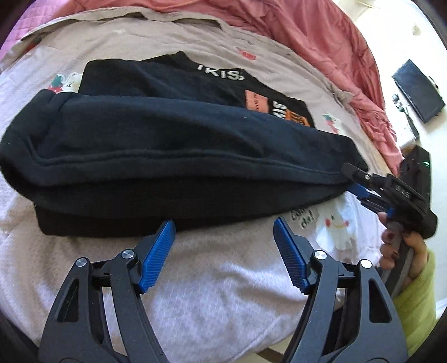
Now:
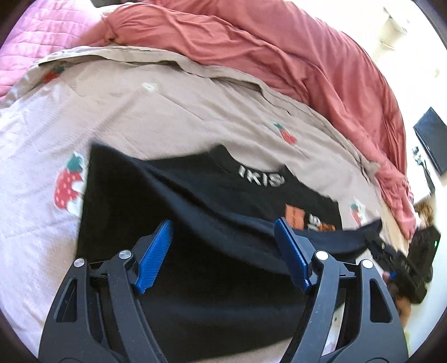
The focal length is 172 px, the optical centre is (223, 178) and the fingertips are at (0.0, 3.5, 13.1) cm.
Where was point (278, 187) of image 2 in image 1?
[236, 80]
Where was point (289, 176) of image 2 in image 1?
[248, 77]
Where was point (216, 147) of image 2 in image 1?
[176, 53]
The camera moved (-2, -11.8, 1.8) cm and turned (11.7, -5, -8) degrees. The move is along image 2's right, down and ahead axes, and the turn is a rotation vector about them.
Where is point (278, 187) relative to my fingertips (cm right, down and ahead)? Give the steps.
In image 1: (236, 80)
Lens distortion: too large to triangulate
Estimated depth ≈ 26.5 cm
Right of the camera ≈ 8.8 cm
Down from the camera ≈ 1.4 cm
From the fingertips = (right, down, depth) − fingertips = (8.8, 1.4, 26.5) − (0.0, 3.5, 13.1) = (8.8, -2.1, 13.4) cm
Would the fingertips close on that exact spot? no
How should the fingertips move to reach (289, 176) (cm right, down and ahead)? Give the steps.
In image 1: (248, 77)
Lens distortion: too large to triangulate
Estimated depth ≈ 29.2 cm
Right of the camera ≈ 11.8 cm
Down from the camera ≈ -0.3 cm
From the fingertips = (right, down, depth) − fingertips = (11.8, -0.3, 29.2) − (0.0, 3.5, 13.1) = (11.8, -3.8, 16.1) cm
Would the fingertips close on that exact spot? no
